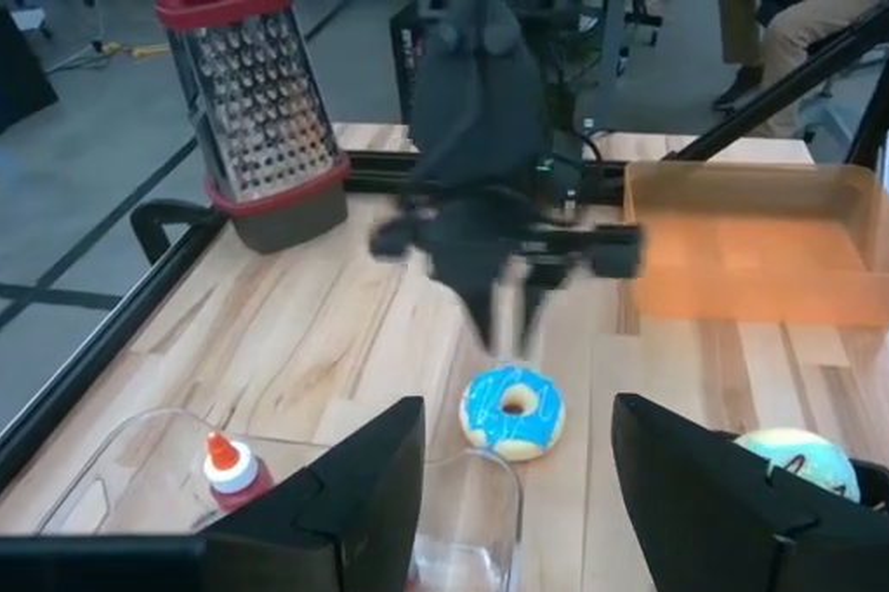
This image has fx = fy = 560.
To be level with the doughnut at (511, 407), the gripper must still advance 31 cm.
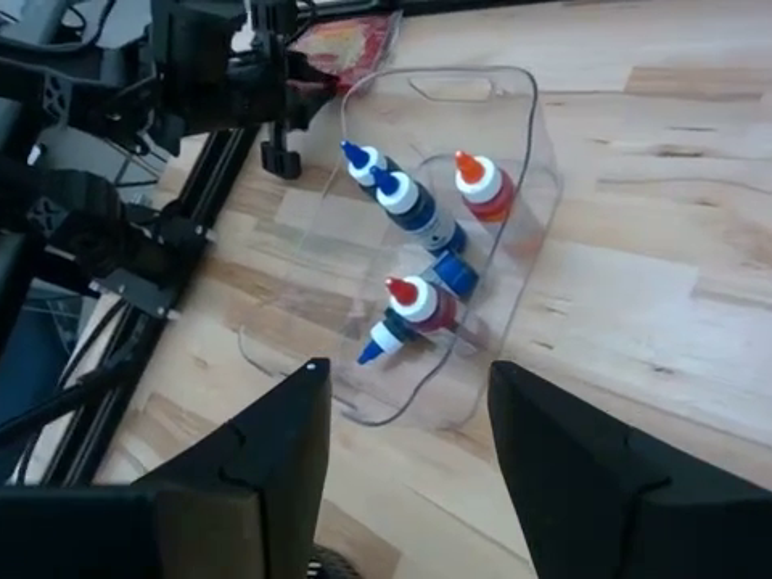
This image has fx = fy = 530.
To be level with the blue bottle at (414, 209), the gripper must still advance 29 cm.
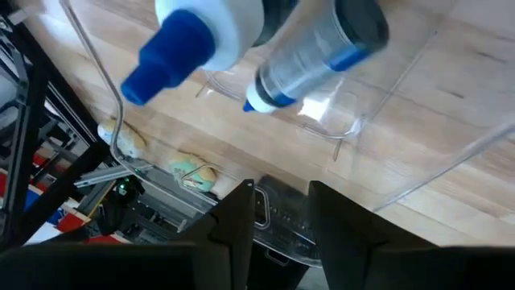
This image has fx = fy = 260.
To be level with the small blue-capped white bottle at (346, 33), the gripper must still advance 3 cm.
